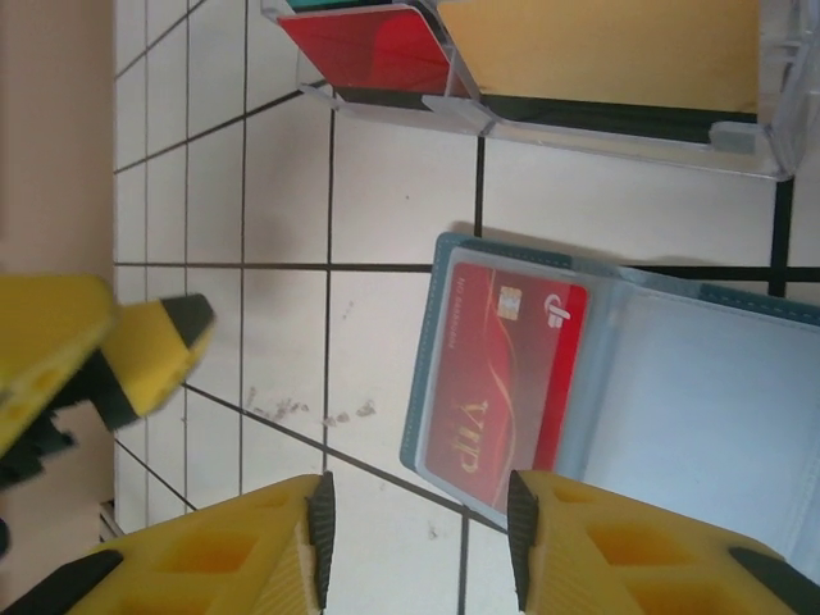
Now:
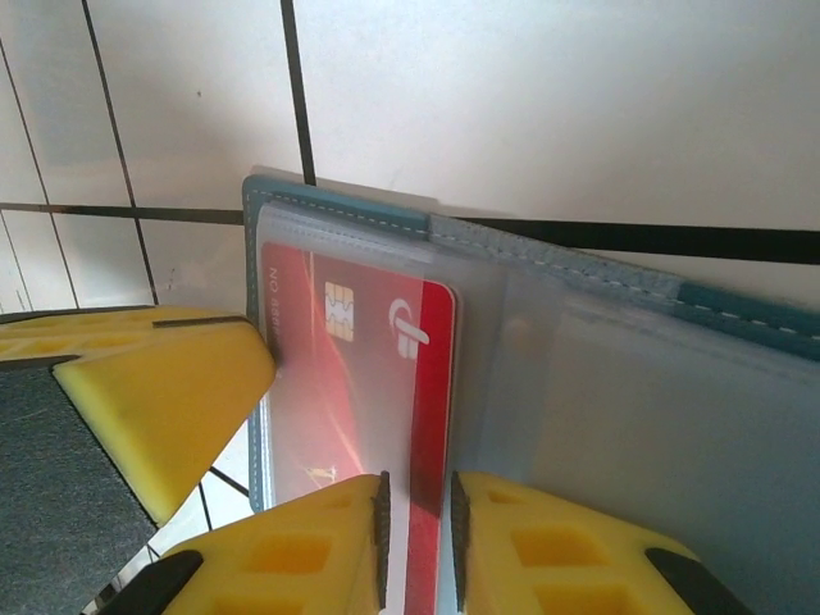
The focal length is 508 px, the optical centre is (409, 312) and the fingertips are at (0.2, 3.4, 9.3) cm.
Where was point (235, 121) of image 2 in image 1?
[432, 211]
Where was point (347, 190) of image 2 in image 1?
[516, 241]
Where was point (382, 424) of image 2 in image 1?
[530, 369]
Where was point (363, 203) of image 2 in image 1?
[526, 248]
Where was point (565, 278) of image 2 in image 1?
[644, 285]
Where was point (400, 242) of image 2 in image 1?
[553, 267]
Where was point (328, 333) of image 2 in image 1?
[498, 316]
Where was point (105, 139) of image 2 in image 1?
[321, 227]
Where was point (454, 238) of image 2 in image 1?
[584, 267]
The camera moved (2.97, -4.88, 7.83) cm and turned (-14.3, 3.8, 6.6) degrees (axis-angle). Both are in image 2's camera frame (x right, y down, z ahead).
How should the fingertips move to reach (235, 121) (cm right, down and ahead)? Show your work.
Same point in image 1: (432, 211)
Lens distortion: small
With the camera's turn undone = (432, 211) rotated by (14.3, -3.8, -6.6) degrees = (378, 69)
Shift in x = 378 - 235 = 143 px
Pixels from centre = 378 - 409 = -31 px
Depth = (focal length * move right - pixels from centre * move ahead) / shift = (508 * 2.97 - (-31) * 7.83) / 143 = (1508.76 - (-242.73)) / 143 = 1751.49 / 143 = 12.2 cm
Right of the camera = (x - centre x) * depth / focal length = (235 - 409) * 12.2 / 508 = -4.2 cm
Down from the camera = (y - centre y) * depth / focal length = (121 - 312) * 12.2 / 508 = -4.6 cm
From the fingertips = (right, down, depth) - fingertips = (-4.2, -4.6, 12.2) - (0.2, 3.4, 9.3) = (-4.4, -8.0, 2.9) cm
Between the fingers? no
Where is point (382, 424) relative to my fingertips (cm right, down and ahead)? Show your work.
Same point in image 1: (530, 369)
Lens distortion: small
With the camera's turn undone = (530, 369) rotated by (14.3, -3.8, -6.6) degrees = (494, 230)
Shift in y = 230 - 424 = -194 px
Pixels from centre = 230 - 312 = -82 px
Depth = (focal length * move down - pixels from centre * move ahead) / shift = (508 * (-4.88) - (-82) * 7.83) / (-194) = (-2479.04 - (-642.06)) / (-194) = -1836.98 / (-194) = 9.5 cm
Right of the camera = (x - centre x) * depth / focal length = (382 - 409) * 9.5 / 508 = -0.5 cm
Down from the camera = (y - centre y) * depth / focal length = (424 - 312) * 9.5 / 508 = 2.1 cm
From the fingertips = (right, down, depth) - fingertips = (-0.5, 2.1, 9.5) - (0.2, 3.4, 9.3) = (-0.7, -1.3, 0.2) cm
Between the fingers? maybe
